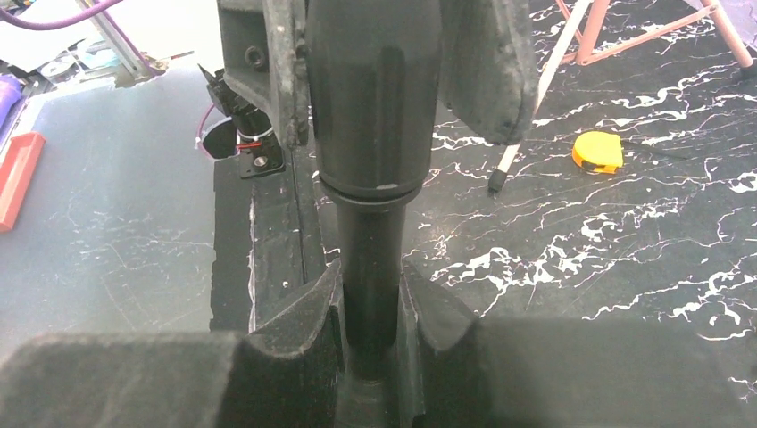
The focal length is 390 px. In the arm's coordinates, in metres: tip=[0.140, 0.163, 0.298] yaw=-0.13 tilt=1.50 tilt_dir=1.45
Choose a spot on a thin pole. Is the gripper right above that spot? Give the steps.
Thin pole: pixel (370, 259)
Where the gripper would land: (374, 267)
Error right in the image ≈ 0.005 m
Error up in the image ≈ -0.021 m (as if seen from straight overhead; perspective puts the point's pixel above the landing spot)
Image right, in the arm's axes = (cos(yaw), sin(yaw)) = (cos(-0.13), sin(-0.13)) = (0.992, -0.130)
Image up, in the arm's axes = (-sin(yaw), cos(yaw)) = (0.130, 0.992)
Move = error right × image right + error up × image up = 0.005 × (0.992, -0.130) + (-0.021) × (0.130, 0.992) = (0.002, -0.021) m
Target = tip + move = (0.140, 0.163) + (0.002, -0.021) = (0.142, 0.142) m
Distance to move = √(0.002² + (-0.021)²) = 0.021 m
Lined up (within 0.02 m)? 0.021 ≥ 0.02, so no
